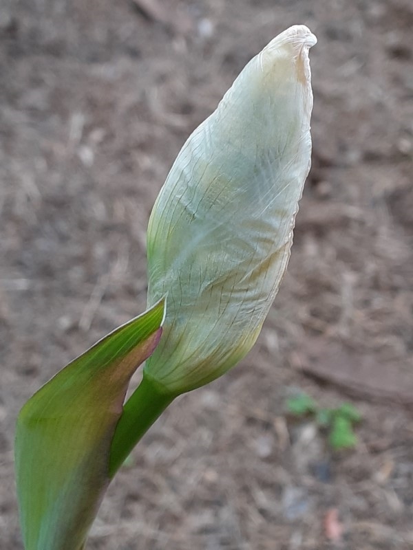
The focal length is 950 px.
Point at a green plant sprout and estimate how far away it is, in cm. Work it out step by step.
Location: (329, 419)
Edge pixels: (289, 397), (356, 436)
Apparent span = sqrt((356 - 289)^2 + (436 - 397)^2) = 78 px
Real span ≈ 3.9 cm
Depth = focal length * real span / apparent span = 950 * 3.9 / 78 = 47.5 cm
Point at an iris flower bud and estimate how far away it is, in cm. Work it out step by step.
Location: (230, 218)
Edge pixels: (175, 391), (290, 28)
Apparent span = sqrt((290 - 175)^2 + (391 - 28)^2) = 381 px
Real span ≈ 7.9 cm
Depth = focal length * real span / apparent span = 950 * 7.9 / 381 = 19.7 cm
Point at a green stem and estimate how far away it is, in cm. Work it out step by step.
Location: (136, 421)
Edge pixels: (109, 474), (157, 385)
Apparent span = sqrt((157 - 109)^2 + (474 - 385)^2) = 101 px
Real span ≈ 2.3 cm
Depth = focal length * real span / apparent span = 950 * 2.3 / 101 = 21.6 cm
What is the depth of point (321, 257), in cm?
56.8
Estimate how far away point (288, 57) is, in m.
0.188
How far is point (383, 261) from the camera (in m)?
0.576
